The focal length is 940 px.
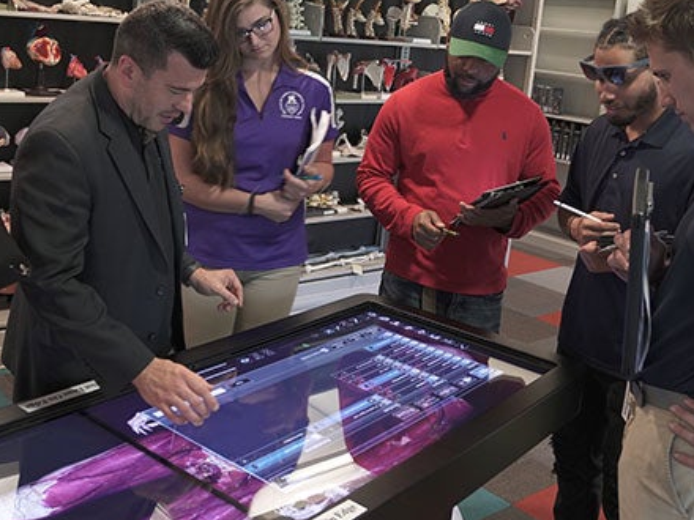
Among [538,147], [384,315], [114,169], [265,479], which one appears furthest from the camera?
[538,147]

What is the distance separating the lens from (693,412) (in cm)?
176

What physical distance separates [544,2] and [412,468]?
23.4ft

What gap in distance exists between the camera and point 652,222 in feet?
8.12

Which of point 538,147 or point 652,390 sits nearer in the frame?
point 652,390

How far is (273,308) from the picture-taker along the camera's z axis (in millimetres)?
3048

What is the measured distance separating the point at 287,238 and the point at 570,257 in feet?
17.1

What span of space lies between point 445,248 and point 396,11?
3.79 metres

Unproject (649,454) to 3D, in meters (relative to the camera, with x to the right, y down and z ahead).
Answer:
(0.58, 0.38, 1.89)

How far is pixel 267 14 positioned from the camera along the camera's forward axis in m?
2.68

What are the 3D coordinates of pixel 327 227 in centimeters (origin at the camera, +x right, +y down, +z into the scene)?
(-15, -22, 632)

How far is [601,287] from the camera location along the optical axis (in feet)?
8.20

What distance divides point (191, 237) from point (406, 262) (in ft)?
2.26

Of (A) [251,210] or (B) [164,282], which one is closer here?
(B) [164,282]

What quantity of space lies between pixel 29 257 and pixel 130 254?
220 millimetres

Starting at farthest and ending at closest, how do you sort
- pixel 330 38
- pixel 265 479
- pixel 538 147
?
1. pixel 330 38
2. pixel 538 147
3. pixel 265 479

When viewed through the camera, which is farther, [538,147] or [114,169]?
[538,147]

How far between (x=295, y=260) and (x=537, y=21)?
185 inches

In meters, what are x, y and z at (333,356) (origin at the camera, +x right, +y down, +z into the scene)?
(-0.04, 0.22, 2.16)

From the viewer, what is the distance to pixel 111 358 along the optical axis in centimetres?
170

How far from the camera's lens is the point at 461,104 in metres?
2.98

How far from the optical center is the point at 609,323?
2467 mm

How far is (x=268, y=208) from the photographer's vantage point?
2840 millimetres
